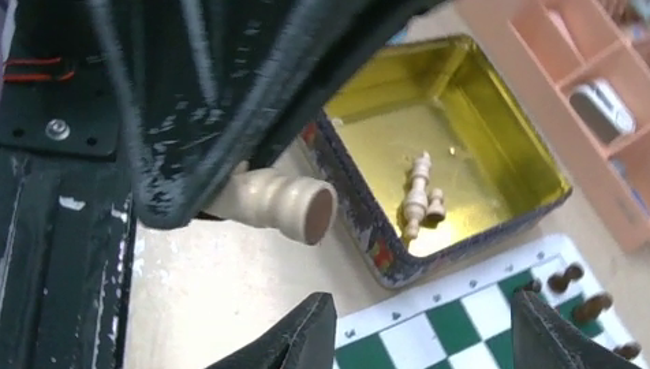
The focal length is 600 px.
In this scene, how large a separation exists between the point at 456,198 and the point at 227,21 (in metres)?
0.36

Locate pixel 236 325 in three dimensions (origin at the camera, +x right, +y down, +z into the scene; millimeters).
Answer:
(-55, 91, 387)

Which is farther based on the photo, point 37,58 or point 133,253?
point 37,58

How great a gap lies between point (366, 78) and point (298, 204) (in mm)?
366

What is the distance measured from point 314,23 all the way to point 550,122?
1.528ft

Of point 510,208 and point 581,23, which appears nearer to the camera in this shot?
point 510,208

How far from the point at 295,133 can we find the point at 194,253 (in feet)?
0.87

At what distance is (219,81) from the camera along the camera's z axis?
14.1 centimetres

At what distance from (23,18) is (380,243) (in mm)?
269

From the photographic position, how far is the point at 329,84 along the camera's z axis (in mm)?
152

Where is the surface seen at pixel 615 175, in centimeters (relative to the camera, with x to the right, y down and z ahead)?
(25.5, -1.0, 49.1)

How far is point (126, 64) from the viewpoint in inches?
5.87

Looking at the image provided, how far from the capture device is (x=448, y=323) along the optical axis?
0.42 m

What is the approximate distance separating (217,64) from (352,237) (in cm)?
30.7

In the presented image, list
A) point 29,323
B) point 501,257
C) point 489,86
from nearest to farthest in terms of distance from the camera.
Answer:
point 29,323 < point 501,257 < point 489,86

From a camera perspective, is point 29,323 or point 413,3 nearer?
point 413,3

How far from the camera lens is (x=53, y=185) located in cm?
40.4

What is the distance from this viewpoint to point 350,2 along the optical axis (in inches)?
5.01

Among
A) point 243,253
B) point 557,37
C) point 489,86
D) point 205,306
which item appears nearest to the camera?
point 205,306

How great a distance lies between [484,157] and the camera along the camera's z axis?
0.51 metres

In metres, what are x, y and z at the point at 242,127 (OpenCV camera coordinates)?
(-0.018, -0.012, 0.140)

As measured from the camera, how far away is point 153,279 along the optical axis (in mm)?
391

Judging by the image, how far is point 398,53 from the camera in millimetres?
485
